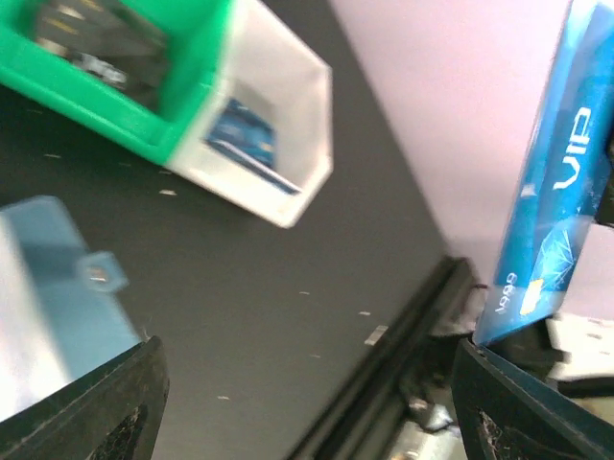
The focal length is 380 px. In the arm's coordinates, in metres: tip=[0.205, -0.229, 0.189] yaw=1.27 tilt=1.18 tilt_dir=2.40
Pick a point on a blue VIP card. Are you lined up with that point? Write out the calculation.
Blue VIP card: pixel (556, 201)
Spot straight below the gripper: (71, 410)
Offset right in the image ≈ 0.036 m
Offset up in the image ≈ 0.039 m
Image right, in the arm's axes = (cos(yaw), sin(yaw)) = (cos(1.27), sin(1.27)) = (0.296, 0.955)
Image up, in the arm's axes = (-sin(yaw), cos(yaw)) = (-0.955, 0.296)
Move = offset right × image right + offset up × image up = 0.036 × (0.296, 0.955) + 0.039 × (-0.955, 0.296) = (-0.027, 0.046) m
Goal = tip + move = (0.205, -0.229) + (-0.027, 0.046) = (0.178, -0.183) m
Distance to move = √((-0.027)² + 0.046²) = 0.053 m
Lined up (within 0.02 m)? 0.053 ≥ 0.02, so no
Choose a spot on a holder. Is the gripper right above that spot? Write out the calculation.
Holder: pixel (48, 288)
Spot straight below the gripper: (71, 410)
Offset right in the image ≈ -0.035 m
Offset up in the image ≈ 0.055 m
Image right, in the arm's axes = (cos(yaw), sin(yaw)) = (cos(1.27), sin(1.27)) = (0.296, 0.955)
Image up, in the arm's axes = (-sin(yaw), cos(yaw)) = (-0.955, 0.296)
Move = offset right × image right + offset up × image up = -0.035 × (0.296, 0.955) + 0.055 × (-0.955, 0.296) = (-0.063, -0.017) m
Goal = tip + move = (0.205, -0.229) + (-0.063, -0.017) = (0.142, -0.246) m
Distance to move = √((-0.063)² + (-0.017)²) = 0.065 m
Lined up (within 0.02 m)? 0.065 ≥ 0.02, so no
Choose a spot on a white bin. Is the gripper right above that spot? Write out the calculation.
White bin: pixel (307, 106)
Spot straight below the gripper: (71, 410)
Offset right in the image ≈ 0.123 m
Offset up in the image ≈ 0.304 m
Image right, in the arm's axes = (cos(yaw), sin(yaw)) = (cos(1.27), sin(1.27)) = (0.296, 0.955)
Image up, in the arm's axes = (-sin(yaw), cos(yaw)) = (-0.955, 0.296)
Move = offset right × image right + offset up × image up = 0.123 × (0.296, 0.955) + 0.304 × (-0.955, 0.296) = (-0.254, 0.207) m
Goal = tip + move = (0.205, -0.229) + (-0.254, 0.207) = (-0.049, -0.022) m
Distance to move = √((-0.254)² + 0.207²) = 0.328 m
Lined up (within 0.02 m)? 0.328 ≥ 0.02, so no
